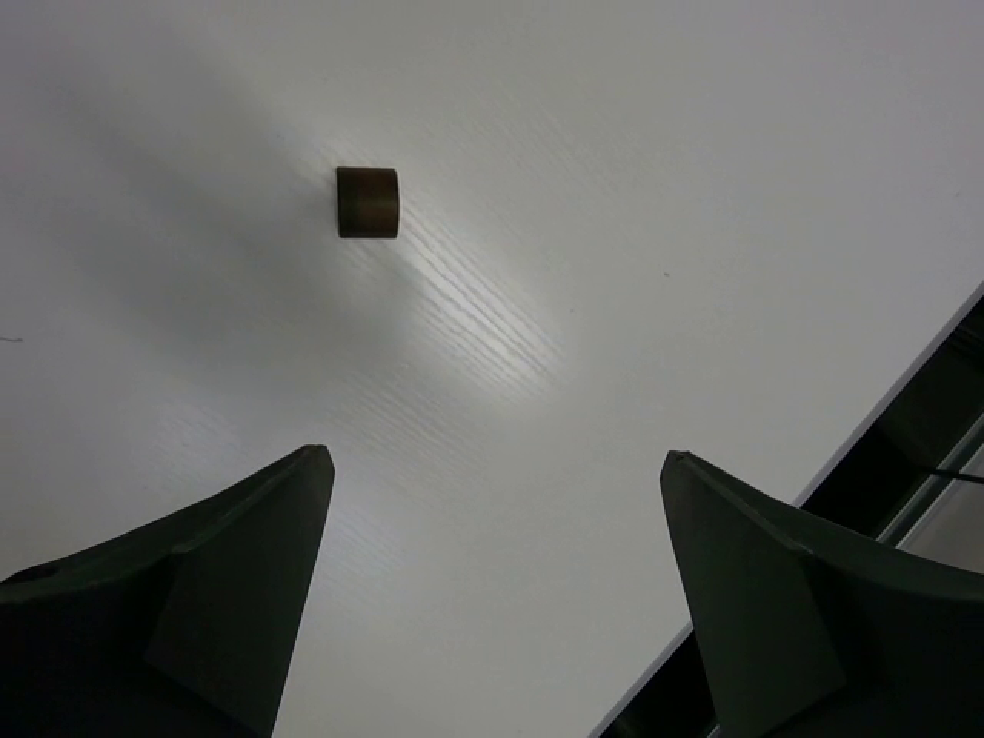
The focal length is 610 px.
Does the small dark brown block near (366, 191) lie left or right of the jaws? Left.
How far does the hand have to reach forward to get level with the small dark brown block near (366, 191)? About 18.2 cm.
